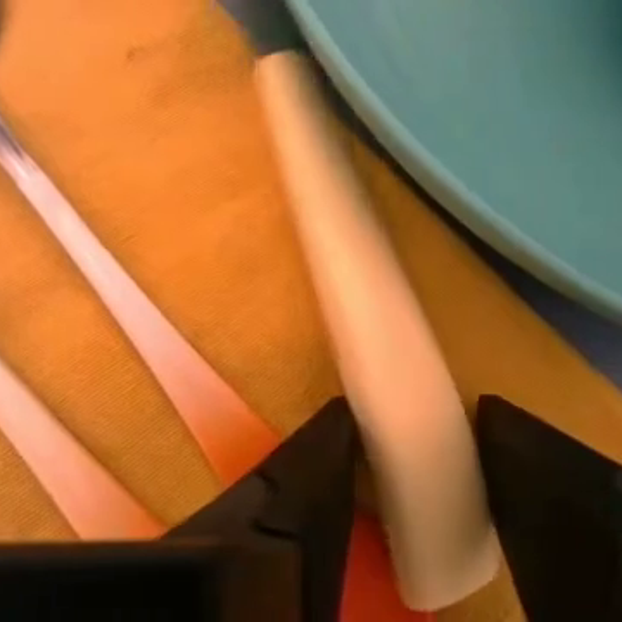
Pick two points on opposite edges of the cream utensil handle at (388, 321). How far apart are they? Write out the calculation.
Actual span: about 1.8 cm
Edge pixels: (330, 339), (423, 312)
Span in the image = sqrt((423 - 330)^2 + (339 - 312)^2) = 97 px
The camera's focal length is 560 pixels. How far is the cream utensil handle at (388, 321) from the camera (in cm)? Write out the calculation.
Distance from the camera = focal length * actual span / span in the image = 560 * 1.8 / 97 = 10.4 cm
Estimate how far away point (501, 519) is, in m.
0.092
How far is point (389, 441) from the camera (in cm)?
9.4
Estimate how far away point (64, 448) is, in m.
0.102
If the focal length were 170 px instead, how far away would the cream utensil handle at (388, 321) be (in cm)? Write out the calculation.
Distance from the camera = focal length * actual span / span in the image = 170 * 1.8 / 97 = 3.2 cm
